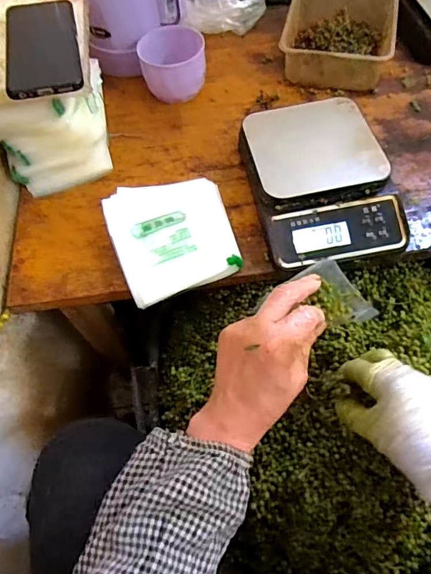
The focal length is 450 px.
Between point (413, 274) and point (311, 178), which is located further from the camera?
point (413, 274)

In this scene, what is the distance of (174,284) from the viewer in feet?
1.546

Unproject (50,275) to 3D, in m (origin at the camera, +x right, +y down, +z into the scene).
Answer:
(-0.189, -0.013, 0.512)

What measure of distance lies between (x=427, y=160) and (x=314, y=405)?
1.142 feet

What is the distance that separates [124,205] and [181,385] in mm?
218

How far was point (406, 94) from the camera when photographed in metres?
0.633

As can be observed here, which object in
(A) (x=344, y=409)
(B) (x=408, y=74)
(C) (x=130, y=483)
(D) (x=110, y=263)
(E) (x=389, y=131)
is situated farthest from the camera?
(B) (x=408, y=74)

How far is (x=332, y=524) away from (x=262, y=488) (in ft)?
0.240

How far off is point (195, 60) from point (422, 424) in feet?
1.753

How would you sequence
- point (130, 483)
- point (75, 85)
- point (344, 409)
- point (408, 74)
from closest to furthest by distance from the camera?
1. point (130, 483)
2. point (344, 409)
3. point (75, 85)
4. point (408, 74)

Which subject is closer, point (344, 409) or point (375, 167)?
point (344, 409)

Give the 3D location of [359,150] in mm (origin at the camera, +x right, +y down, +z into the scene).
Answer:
(165, -156, 510)

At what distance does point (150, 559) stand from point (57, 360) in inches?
15.23

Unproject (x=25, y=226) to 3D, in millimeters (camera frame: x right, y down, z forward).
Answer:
(-237, -75, 558)

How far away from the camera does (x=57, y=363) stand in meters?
0.615

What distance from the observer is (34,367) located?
566 mm

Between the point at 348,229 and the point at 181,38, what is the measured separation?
0.378 m

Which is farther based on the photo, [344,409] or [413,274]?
[413,274]

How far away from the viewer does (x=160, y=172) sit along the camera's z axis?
1.926ft

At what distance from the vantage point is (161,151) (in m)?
0.610

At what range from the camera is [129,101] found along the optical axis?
66.6 centimetres

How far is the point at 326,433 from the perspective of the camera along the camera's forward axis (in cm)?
42.8

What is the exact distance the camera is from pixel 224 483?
12.10 inches
